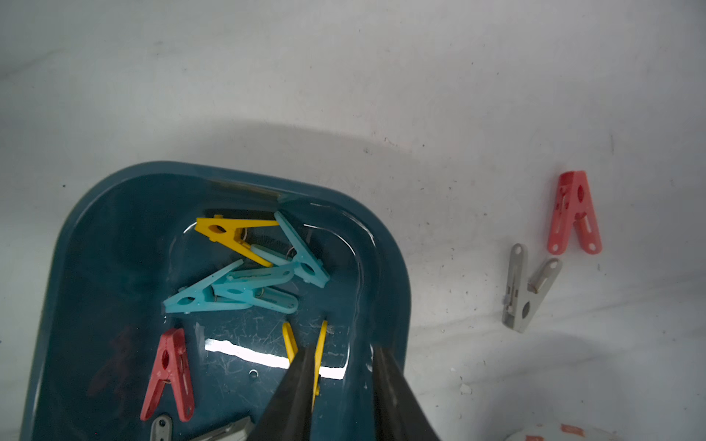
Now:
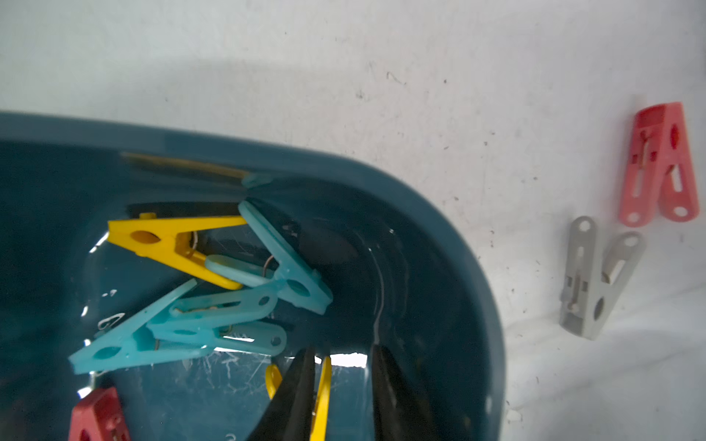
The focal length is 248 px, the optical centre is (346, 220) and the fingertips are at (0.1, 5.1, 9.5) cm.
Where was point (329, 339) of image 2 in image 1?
[325, 306]
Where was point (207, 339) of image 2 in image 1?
[248, 297]
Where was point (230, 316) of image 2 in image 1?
[264, 281]
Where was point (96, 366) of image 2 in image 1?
[179, 309]
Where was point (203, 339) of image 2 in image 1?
[245, 298]
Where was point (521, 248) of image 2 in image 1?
[473, 262]
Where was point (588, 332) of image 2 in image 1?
[517, 326]
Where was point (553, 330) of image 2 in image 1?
[496, 325]
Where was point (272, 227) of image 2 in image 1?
[293, 228]
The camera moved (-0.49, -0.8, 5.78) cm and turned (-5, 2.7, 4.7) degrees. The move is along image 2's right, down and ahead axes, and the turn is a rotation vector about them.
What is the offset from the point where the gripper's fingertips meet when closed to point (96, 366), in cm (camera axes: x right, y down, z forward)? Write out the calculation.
Same point in image 1: (179, 309)
Lens distortion: small
Corrected for the turn = (179, 309) rotated by (5, -2.7, -4.7) degrees = (174, 301)
Parallax in x = 174 - 96 = 78 px
Pixels from centre = 174 - 346 = -172 px
Depth = (focal length · move right - pixels from centre · move ahead) / parallax = (248 · (-0.49) - (-172) · 5.78) / 78 = (-121.52 - (-994.16)) / 78 = 872.64 / 78 = 11.2 cm
Right of the camera ≈ -11.3 cm
Down from the camera ≈ 6.2 cm
Offset = (right, down, depth) - fingertips = (-11.3, 6.2, 11.2) - (0.1, 5.1, 9.5) = (-11.4, 1.1, 1.7) cm
Would the fingertips close on that exact spot? no
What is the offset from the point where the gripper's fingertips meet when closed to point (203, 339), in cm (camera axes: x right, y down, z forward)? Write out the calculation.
Same point in image 1: (245, 298)
Lens distortion: small
Corrected for the turn = (245, 298) rotated by (5, -2.7, -4.7) degrees = (240, 284)
Parallax in y = 284 - 339 = -55 px
Pixels from centre = 284 - 220 = 64 px
Depth = (focal length · move down - pixels from centre · move ahead) / parallax = (248 · (-0.8) - 64 · 5.78) / (-55) = (-198.4 - 369.92) / (-55) = -568.32 / (-55) = 10.3 cm
Right of the camera ≈ -6.0 cm
Down from the camera ≈ 4.6 cm
Offset = (right, down, depth) - fingertips = (-6.0, 4.6, 10.3) - (0.1, 5.1, 9.5) = (-6.1, -0.5, 0.8) cm
Would the fingertips close on that exact spot? no
